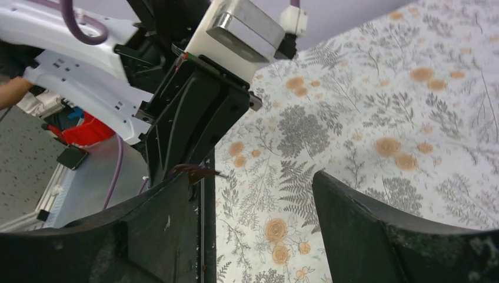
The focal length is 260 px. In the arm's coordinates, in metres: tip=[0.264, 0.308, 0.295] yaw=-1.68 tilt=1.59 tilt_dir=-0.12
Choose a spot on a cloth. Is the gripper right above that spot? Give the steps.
Cloth: pixel (378, 114)
Where the gripper would land: below the image
Offset right in the image ≈ 0.145 m
Offset up in the image ≈ 0.271 m
Image right, in the arm's axes = (cos(yaw), sin(yaw)) = (cos(-1.68), sin(-1.68)) = (-0.109, -0.994)
Image up, in the arm's axes = (-sin(yaw), cos(yaw)) = (0.994, -0.109)
Move = offset right × image right + offset up × image up = 0.145 × (-0.109, -0.994) + 0.271 × (0.994, -0.109) = (0.254, -0.174) m
Goal = tip + move = (0.264, 0.308) + (0.254, -0.174) = (0.518, 0.134) m
Length of the move = √(0.254² + (-0.174)²) = 0.308 m
Lined up (within 0.02 m)? 0.308 ≥ 0.02, so no
